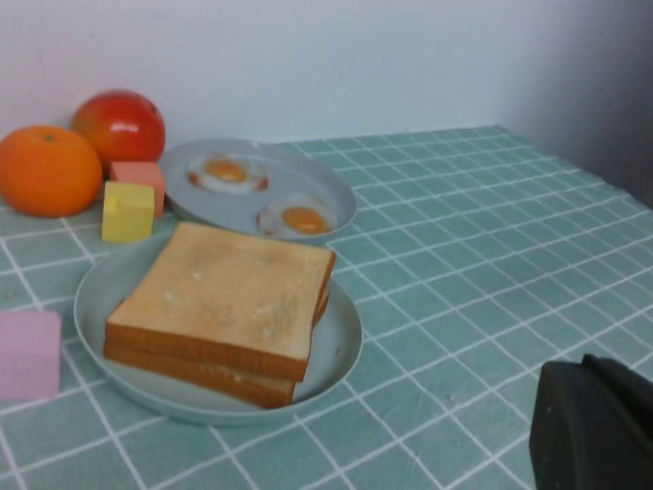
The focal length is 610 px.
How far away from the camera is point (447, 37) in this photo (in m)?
0.798

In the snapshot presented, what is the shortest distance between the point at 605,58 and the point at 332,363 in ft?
3.014

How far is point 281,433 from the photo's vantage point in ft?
1.169

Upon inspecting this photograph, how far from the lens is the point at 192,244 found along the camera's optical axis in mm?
425

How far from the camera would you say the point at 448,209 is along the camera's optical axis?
0.675 m

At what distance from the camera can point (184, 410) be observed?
1.102ft

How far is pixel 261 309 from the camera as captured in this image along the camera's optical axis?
37.7cm

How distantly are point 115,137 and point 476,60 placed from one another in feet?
1.791

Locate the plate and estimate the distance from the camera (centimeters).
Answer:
(338, 341), 43.6 centimeters

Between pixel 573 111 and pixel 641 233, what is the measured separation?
43.2cm

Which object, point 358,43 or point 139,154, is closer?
point 139,154

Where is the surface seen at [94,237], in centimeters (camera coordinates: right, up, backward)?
(-17.7, 0.6, -47.6)

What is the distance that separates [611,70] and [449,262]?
0.747 m

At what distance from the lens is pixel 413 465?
0.361 m

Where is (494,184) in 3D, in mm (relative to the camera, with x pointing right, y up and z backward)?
(212, 77, -770)

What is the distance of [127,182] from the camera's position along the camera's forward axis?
0.492 m

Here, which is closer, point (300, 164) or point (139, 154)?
point (139, 154)

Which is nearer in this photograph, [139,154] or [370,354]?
[370,354]
